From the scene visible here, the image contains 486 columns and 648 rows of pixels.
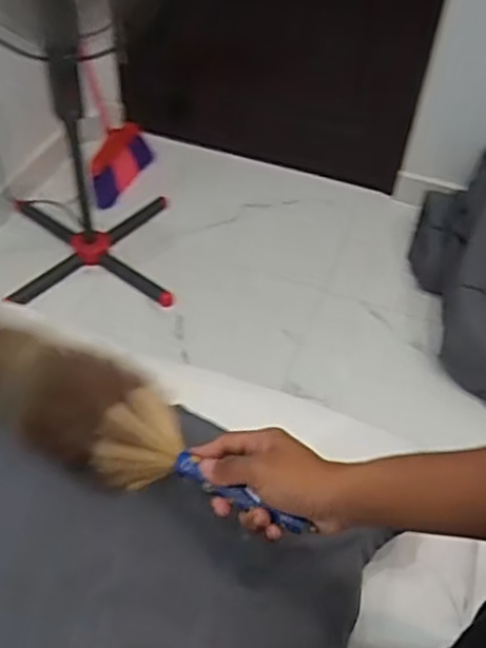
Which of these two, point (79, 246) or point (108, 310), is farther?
point (79, 246)

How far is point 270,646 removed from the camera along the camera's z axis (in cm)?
52.4

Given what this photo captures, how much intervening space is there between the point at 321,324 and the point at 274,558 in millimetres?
1276

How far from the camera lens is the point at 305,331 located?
1.806 meters

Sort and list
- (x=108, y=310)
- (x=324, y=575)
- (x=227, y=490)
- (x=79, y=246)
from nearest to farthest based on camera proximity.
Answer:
(x=227, y=490), (x=324, y=575), (x=108, y=310), (x=79, y=246)

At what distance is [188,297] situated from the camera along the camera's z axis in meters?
1.853

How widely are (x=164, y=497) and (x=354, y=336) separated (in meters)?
1.250

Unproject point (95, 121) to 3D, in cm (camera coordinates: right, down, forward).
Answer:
(-44.8, -61.4, 209.6)

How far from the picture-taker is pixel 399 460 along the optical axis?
0.473 m

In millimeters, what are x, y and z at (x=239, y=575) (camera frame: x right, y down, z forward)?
(-2, 208, 540)

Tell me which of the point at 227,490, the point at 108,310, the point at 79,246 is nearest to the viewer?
the point at 227,490

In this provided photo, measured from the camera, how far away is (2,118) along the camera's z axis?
1.725 meters

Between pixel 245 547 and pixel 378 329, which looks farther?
pixel 378 329

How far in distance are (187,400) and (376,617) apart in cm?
30.2

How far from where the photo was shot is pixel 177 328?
172.9 cm

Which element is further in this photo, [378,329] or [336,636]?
[378,329]

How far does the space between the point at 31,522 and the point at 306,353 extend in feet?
4.205

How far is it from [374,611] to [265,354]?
3.886 feet

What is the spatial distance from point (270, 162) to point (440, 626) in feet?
5.685

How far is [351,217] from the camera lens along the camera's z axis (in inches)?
79.51

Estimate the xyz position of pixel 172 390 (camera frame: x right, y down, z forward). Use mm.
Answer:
(-78, 76, 749)

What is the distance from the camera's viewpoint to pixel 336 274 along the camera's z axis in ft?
6.110

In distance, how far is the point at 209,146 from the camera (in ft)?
7.375
